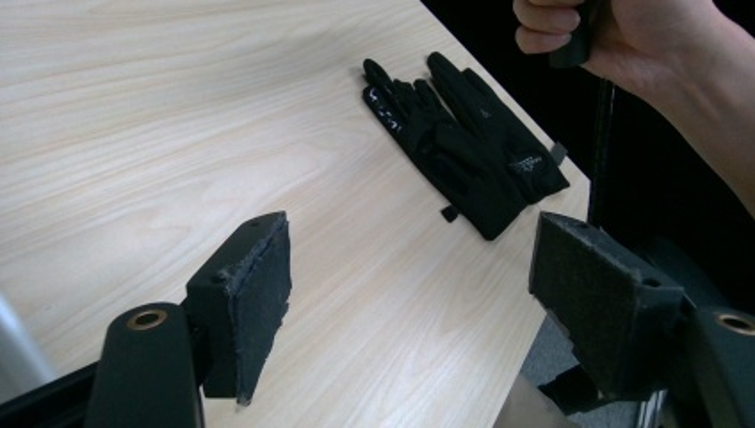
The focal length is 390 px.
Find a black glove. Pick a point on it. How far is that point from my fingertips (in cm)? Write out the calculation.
Where the fingertips would meet: pixel (410, 239), depth: about 11.4 cm
Black glove: pixel (478, 107), depth: about 44.6 cm
Forward = object depth - fingertip depth = 44.6 - 11.4 = 33.2 cm
Right of the fingertips: about 10.6 cm
Down from the fingertips: about -13.0 cm
Total distance = sqrt(forward^2 + right^2 + down^2) = sqrt(33.2^2 + 10.6^2 + (-13.0)^2) = 37.2 cm
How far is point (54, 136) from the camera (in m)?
0.230
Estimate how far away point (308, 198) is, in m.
0.295
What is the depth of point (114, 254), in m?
0.216
